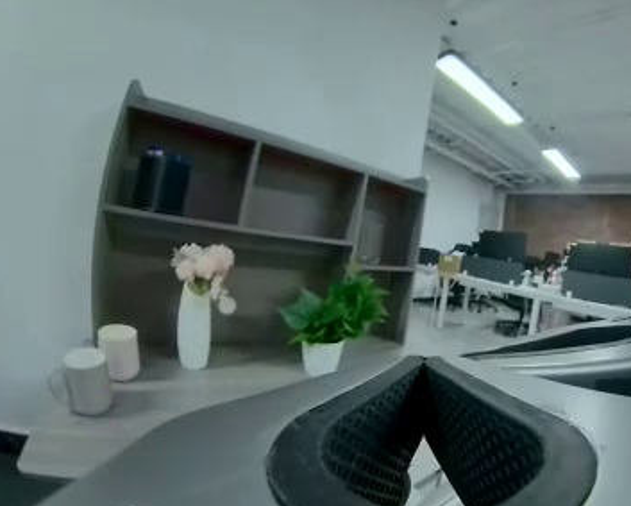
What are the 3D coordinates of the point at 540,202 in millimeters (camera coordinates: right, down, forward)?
(4219, -927, 3863)

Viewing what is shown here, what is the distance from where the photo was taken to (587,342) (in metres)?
0.088

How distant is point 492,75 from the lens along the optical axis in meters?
1.908

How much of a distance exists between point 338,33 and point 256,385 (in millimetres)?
1085

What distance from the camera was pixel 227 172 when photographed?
731mm

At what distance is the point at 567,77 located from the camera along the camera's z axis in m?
1.417

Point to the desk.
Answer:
[108, 430]

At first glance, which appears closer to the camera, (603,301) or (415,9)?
(415,9)

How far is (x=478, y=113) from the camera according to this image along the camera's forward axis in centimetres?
265.7

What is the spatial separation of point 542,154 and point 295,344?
176.21 inches

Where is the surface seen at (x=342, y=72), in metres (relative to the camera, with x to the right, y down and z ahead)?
(0.055, -0.612, 0.816)

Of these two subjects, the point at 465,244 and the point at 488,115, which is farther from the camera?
the point at 465,244

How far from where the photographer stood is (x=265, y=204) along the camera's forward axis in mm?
803

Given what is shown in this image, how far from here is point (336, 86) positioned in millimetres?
821

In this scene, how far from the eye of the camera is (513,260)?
227.2cm

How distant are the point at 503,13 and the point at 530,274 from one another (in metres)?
2.443

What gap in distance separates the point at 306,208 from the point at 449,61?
5.340 ft

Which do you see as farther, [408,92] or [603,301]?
[603,301]
